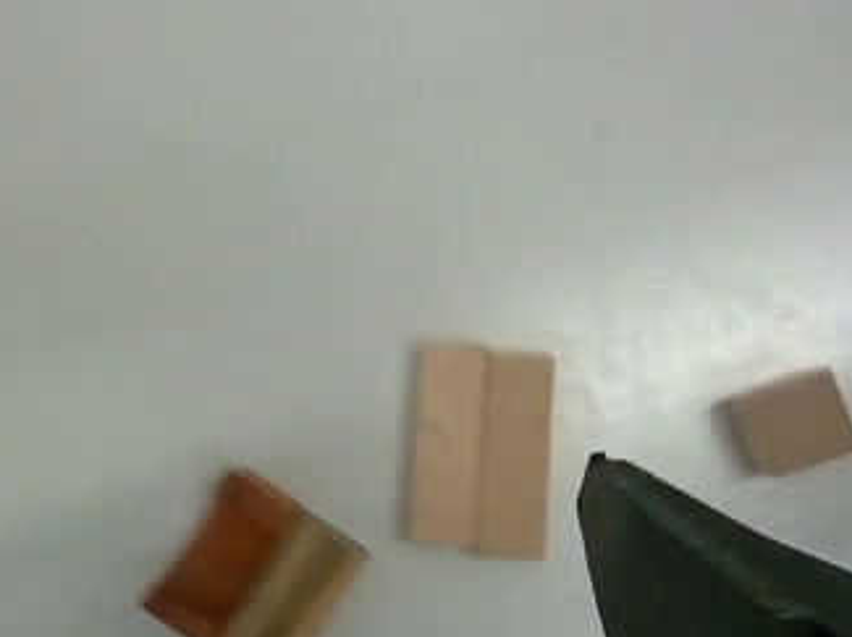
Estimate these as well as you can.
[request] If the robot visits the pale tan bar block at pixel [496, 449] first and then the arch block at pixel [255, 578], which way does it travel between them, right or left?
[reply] left
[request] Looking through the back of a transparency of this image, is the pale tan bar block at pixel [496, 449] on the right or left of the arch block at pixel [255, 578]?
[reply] left
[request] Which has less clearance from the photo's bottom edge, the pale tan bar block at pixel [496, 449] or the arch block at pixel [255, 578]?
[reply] the arch block
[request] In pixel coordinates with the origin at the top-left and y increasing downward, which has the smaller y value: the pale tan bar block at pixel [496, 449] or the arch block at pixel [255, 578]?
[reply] the pale tan bar block
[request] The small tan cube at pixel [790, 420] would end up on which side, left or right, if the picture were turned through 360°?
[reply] right
